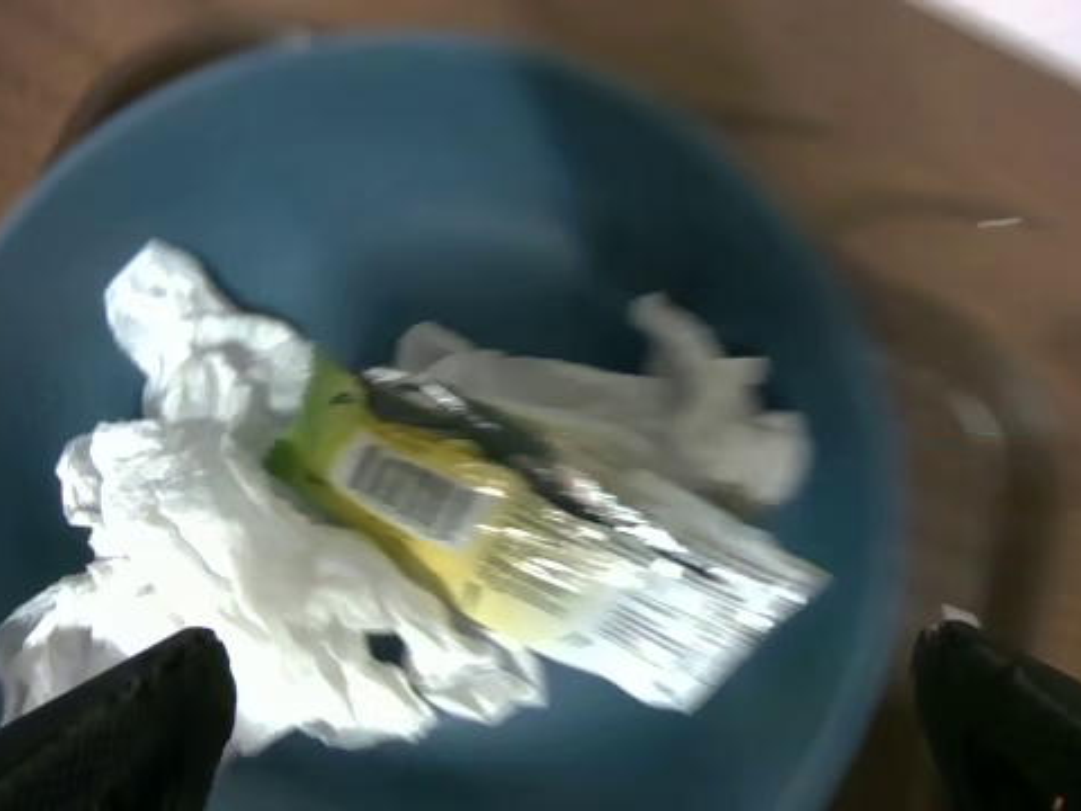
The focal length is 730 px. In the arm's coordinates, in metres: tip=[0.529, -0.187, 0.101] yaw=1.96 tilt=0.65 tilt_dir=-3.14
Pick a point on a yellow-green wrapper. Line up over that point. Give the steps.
Yellow-green wrapper: pixel (498, 519)
Spot straight below the gripper: (477, 602)
Error right in the picture ≈ 0.002 m
Error up in the picture ≈ 0.019 m
Picture right, in the arm's axes = (cos(yaw), sin(yaw)) = (cos(1.96), sin(1.96)) = (-0.379, 0.925)
Picture up, in the arm's axes = (-sin(yaw), cos(yaw)) = (-0.925, -0.379)
Move = error right × picture right + error up × picture up = 0.002 × (-0.379, 0.925) + 0.019 × (-0.925, -0.379) = (-0.018, -0.005) m
New position = tip + move = (0.529, -0.187) + (-0.018, -0.005) = (0.511, -0.192) m
Length of the move = √((-0.018)² + (-0.005)²) = 0.019 m
Lined up to begin with (within 0.02 m)? 0.019 < 0.02, so yes
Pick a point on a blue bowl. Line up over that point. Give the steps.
Blue bowl: pixel (789, 296)
Spot straight below the gripper: (477, 602)
Error right in the picture ≈ 0.070 m
Error up in the picture ≈ 0.072 m
Picture right, in the arm's axes = (cos(yaw), sin(yaw)) = (cos(1.96), sin(1.96)) = (-0.379, 0.925)
Picture up, in the arm's axes = (-sin(yaw), cos(yaw)) = (-0.925, -0.379)
Move = error right × picture right + error up × picture up = 0.070 × (-0.379, 0.925) + 0.072 × (-0.925, -0.379) = (-0.093, 0.037) m
New position = tip + move = (0.529, -0.187) + (-0.093, 0.037) = (0.436, -0.150) m
Length of the move = √((-0.093)² + 0.037²) = 0.100 m
Lined up to begin with (within 0.02 m)? 0.100 ≥ 0.02, so no
